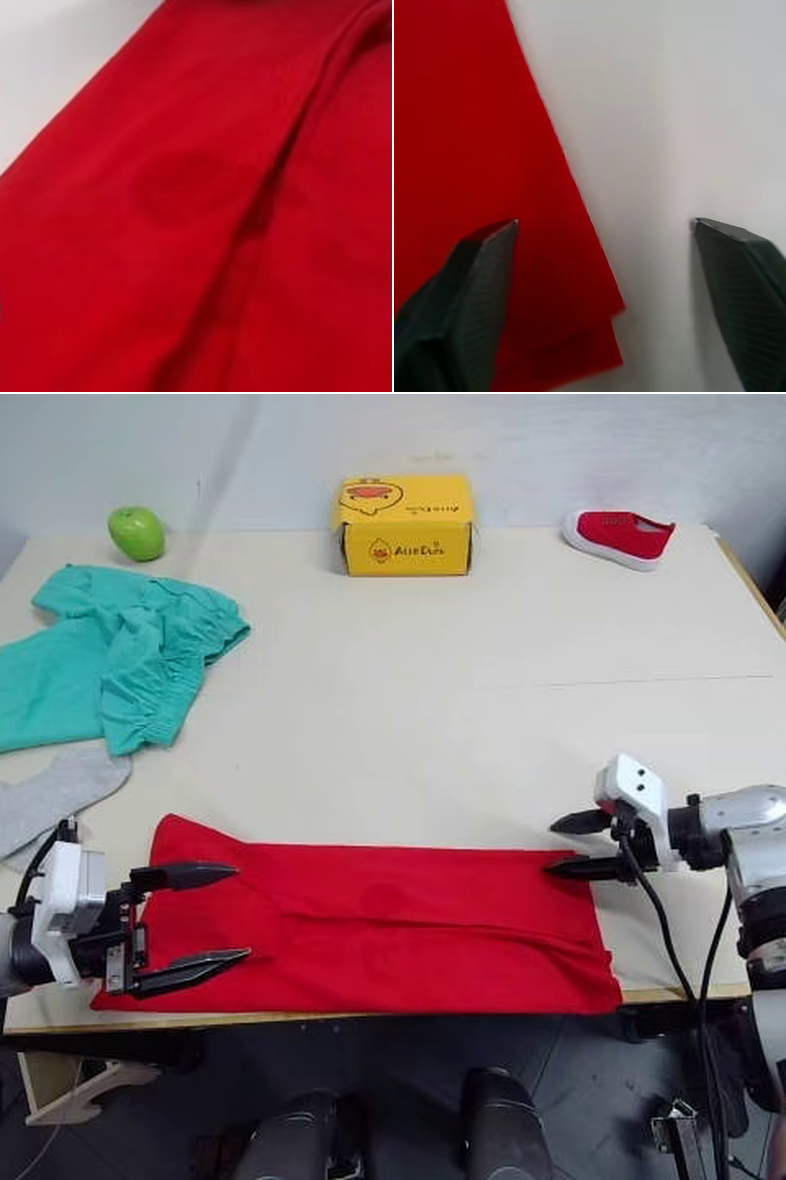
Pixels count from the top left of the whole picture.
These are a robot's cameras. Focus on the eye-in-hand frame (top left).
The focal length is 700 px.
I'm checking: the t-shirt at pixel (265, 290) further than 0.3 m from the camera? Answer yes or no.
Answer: No.
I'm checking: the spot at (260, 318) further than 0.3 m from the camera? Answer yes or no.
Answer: No.
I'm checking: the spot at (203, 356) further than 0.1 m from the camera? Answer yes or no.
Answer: Yes.
